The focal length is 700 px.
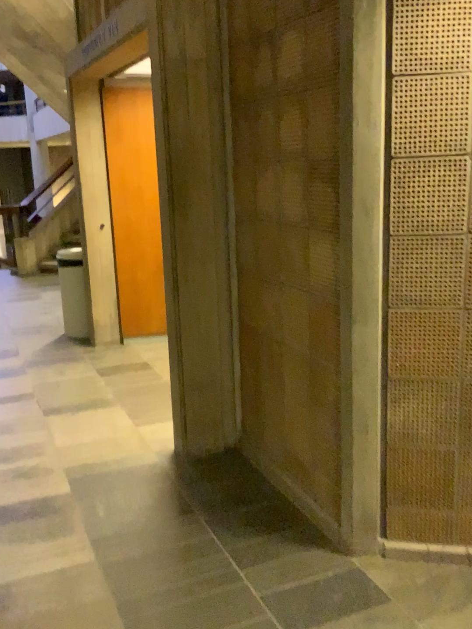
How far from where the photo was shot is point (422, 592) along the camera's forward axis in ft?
7.81

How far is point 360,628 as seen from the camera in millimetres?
2222

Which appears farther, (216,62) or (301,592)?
(216,62)

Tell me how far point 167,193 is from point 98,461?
141 centimetres

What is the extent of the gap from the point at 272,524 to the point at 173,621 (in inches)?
28.1

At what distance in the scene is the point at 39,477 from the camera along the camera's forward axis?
3427mm

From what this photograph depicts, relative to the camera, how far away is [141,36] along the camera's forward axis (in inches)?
144

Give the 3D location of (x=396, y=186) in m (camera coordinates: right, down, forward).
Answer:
(0.53, -0.42, 2.28)

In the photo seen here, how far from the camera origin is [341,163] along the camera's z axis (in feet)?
7.73

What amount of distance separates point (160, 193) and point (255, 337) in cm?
80

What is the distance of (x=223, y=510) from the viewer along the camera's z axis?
119 inches

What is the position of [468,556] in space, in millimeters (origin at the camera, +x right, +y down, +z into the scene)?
(841, 875, 2499)

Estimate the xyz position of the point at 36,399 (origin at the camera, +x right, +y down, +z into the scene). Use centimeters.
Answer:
(-129, 55, 456)

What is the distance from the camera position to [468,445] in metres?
2.41

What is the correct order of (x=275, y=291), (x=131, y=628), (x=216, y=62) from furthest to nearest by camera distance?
(x=216, y=62), (x=275, y=291), (x=131, y=628)

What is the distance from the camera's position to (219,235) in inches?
135

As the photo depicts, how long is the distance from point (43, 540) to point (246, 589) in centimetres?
91

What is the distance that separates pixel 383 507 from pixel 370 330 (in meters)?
0.67

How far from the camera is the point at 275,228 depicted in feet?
9.71

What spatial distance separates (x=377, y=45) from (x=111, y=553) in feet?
6.80

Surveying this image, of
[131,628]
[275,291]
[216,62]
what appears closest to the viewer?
[131,628]
